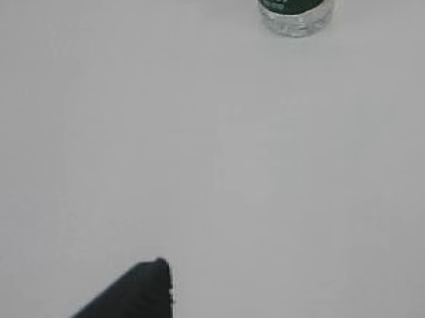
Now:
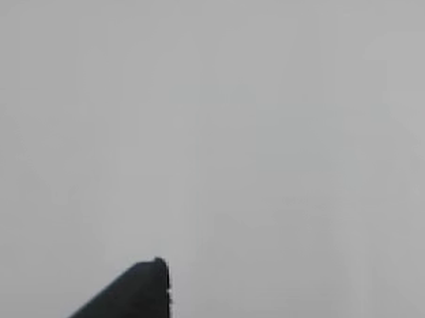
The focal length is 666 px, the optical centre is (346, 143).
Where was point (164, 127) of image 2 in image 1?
[309, 204]
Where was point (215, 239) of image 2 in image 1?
[357, 308]
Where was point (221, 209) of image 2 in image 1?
[361, 280]
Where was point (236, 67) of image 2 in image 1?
[371, 150]
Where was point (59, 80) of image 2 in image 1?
[220, 164]
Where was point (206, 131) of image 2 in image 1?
[346, 208]
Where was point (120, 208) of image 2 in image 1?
[273, 277]
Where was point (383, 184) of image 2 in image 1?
out of view
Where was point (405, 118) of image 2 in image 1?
out of view
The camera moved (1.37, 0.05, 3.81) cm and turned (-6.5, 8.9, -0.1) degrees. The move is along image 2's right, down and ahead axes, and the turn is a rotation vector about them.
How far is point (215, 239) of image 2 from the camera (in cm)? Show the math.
In image 1: (357, 308)
Lens distortion: small
Corrected for the turn = (357, 308) rotated by (6.5, -8.9, 0.1) degrees = (253, 231)
Parallax in x = 253 - 215 = 38 px
Pixels from centre = 253 - 346 = -93 px
Depth = (focal length · move right - pixels from centre · move ahead) / parallax = (666 · 1.37 - (-93) · 3.81) / 38 = (912.42 - (-354.33)) / 38 = 1266.75 / 38 = 33.3 cm
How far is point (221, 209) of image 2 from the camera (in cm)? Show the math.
In image 1: (361, 280)
Lens distortion: small
Corrected for the turn = (361, 280) rotated by (6.5, -8.9, 0.1) degrees = (257, 203)
Parallax in x = 257 - 221 = 36 px
Pixels from centre = 257 - 346 = -89 px
Depth = (focal length · move right - pixels from centre · move ahead) / parallax = (666 · 1.37 - (-89) · 3.81) / 36 = (912.42 - (-339.09)) / 36 = 1251.51 / 36 = 34.8 cm
